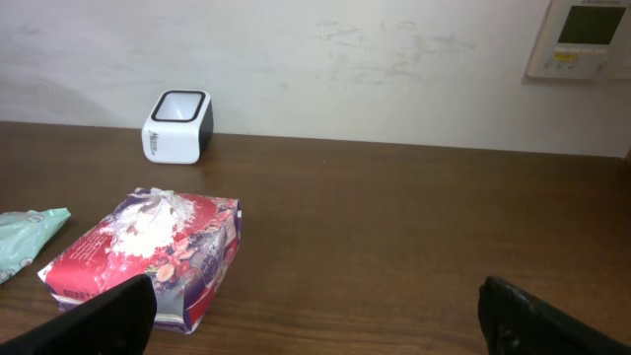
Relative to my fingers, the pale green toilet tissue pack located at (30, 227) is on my left.
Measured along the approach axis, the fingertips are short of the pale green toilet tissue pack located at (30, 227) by 7.9 inches.
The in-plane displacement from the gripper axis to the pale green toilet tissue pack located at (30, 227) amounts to 11.5 inches left and 4.4 inches down.
